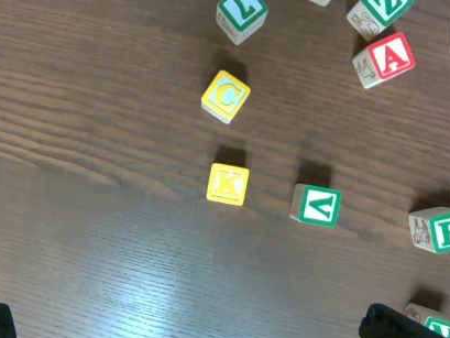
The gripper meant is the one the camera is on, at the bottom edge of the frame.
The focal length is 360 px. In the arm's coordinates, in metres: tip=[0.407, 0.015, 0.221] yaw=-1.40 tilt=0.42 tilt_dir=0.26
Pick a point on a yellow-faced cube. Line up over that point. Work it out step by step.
Yellow-faced cube: at (227, 94)
Where the gripper would land: (192, 225)
Gap right in the image ≈ 0.027 m
Gap up in the image ≈ 0.109 m
Image right, in the arm's axes = (cos(yaw), sin(yaw)) = (cos(-1.40), sin(-1.40)) = (0.170, -0.985)
Image up, in the arm's axes = (-sin(yaw), cos(yaw)) = (0.985, 0.170)
Move = gap right × image right + gap up × image up = 0.027 × (0.170, -0.985) + 0.109 × (0.985, 0.170) = (0.112, -0.008) m
New position = tip + move = (0.407, 0.015) + (0.112, -0.008) = (0.519, 0.007) m
Distance to move = √(0.112² + (-0.008)²) = 0.112 m
Lined up before the move (within 0.02 m)? 0.112 ≥ 0.02, so no
